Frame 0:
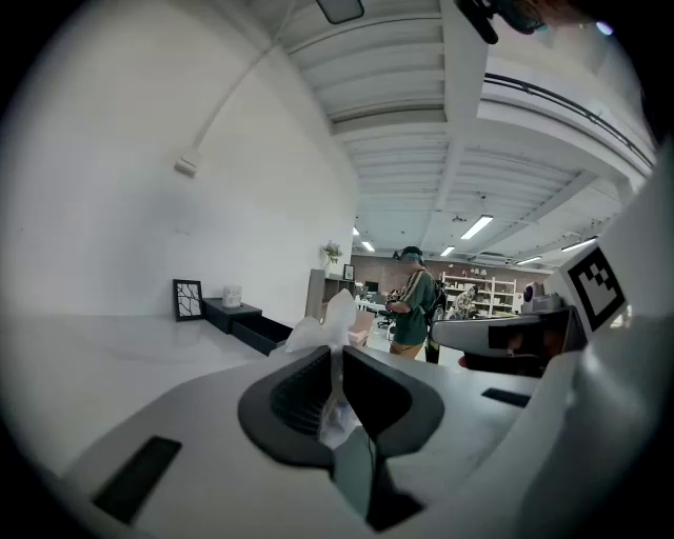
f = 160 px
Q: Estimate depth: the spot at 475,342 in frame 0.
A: 0.10 metres.
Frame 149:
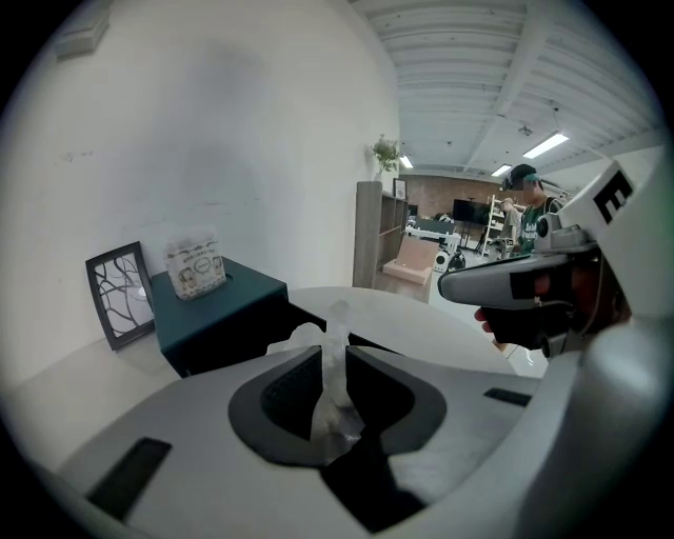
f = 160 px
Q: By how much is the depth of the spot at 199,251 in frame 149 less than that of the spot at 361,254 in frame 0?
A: 4.26 metres.
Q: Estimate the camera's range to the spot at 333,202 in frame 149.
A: 0.61 metres.
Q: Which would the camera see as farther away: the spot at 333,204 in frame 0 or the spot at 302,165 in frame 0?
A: The spot at 333,204 in frame 0.
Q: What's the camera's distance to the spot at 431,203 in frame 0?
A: 2.47 metres.
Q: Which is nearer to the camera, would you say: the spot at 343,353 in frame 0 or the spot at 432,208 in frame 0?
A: The spot at 343,353 in frame 0.
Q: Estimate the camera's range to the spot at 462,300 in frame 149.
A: 0.10 metres.
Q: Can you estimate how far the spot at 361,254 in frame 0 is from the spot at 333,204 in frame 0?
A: 3.01 metres.
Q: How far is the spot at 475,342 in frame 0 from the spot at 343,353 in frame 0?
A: 0.11 metres.
